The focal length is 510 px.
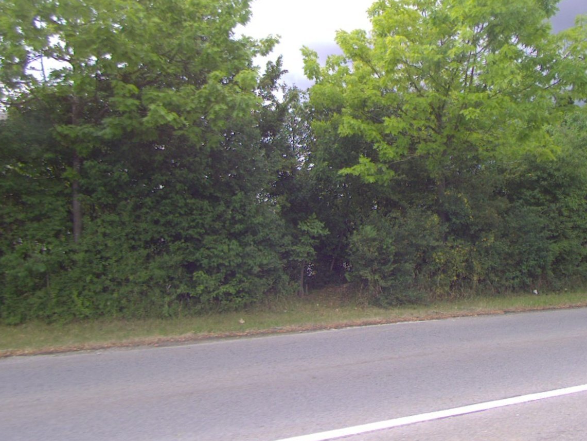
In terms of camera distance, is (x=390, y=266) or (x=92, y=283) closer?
(x=92, y=283)

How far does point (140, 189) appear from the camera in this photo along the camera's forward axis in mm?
9283

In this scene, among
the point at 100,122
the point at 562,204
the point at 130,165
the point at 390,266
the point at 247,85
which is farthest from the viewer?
the point at 562,204

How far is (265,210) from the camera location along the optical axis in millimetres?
10772

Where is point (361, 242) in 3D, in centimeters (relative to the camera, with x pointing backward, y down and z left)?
(-1140, 47, -153)

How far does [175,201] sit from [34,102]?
2.83 meters

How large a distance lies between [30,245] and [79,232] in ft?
2.64

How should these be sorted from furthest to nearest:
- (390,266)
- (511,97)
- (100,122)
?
(390,266) → (511,97) → (100,122)

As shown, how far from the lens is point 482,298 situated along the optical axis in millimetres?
10486

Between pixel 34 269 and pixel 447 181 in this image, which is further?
pixel 447 181

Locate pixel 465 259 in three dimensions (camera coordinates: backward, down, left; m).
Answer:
(-12.70, 0.95, -4.34)

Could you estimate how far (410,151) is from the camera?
13.5 m

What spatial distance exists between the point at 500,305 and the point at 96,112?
340 inches

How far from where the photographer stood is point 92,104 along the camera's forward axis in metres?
9.78

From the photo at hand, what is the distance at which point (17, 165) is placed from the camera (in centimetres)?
890

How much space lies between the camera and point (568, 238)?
14.2m

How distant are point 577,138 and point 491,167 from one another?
17.6ft

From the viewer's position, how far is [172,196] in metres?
9.51

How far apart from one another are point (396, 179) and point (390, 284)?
404 centimetres

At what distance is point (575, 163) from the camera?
14002mm

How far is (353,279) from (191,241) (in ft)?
13.4

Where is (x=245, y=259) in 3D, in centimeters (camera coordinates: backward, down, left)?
(-1018, 75, 96)

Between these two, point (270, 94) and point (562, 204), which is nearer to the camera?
point (270, 94)
